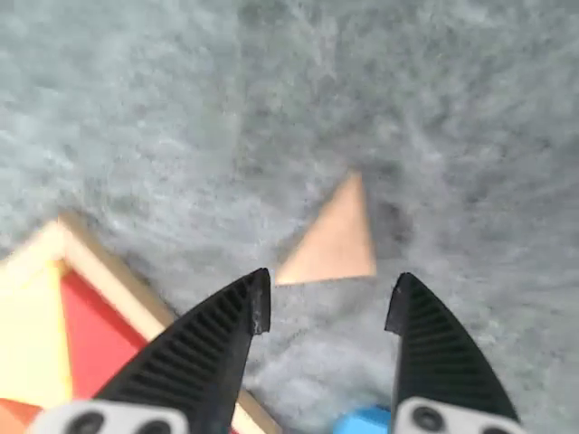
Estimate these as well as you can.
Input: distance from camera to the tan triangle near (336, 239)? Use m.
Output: 0.139 meters.
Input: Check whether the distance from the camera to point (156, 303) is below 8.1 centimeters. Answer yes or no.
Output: No.
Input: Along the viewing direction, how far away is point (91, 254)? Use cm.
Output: 14.5 centimeters.
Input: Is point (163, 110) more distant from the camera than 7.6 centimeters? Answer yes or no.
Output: Yes.
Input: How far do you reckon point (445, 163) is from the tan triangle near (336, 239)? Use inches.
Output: 1.7 inches.
